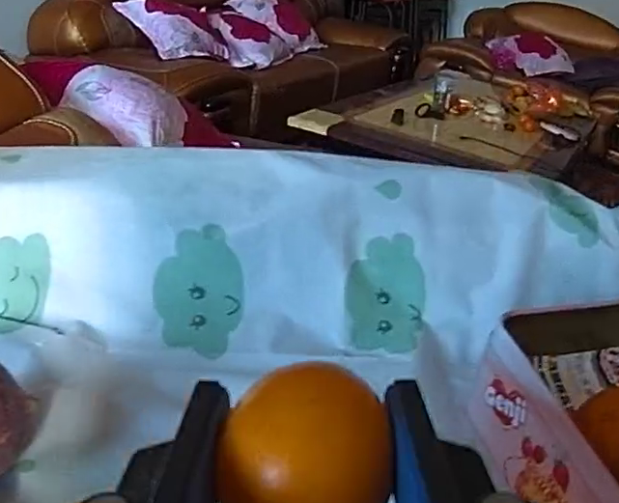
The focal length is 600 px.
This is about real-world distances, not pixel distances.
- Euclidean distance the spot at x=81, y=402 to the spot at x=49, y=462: 0.033 m
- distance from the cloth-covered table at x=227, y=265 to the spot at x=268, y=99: 2.146 m
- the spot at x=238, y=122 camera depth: 2.218 m
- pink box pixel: x=536, y=459
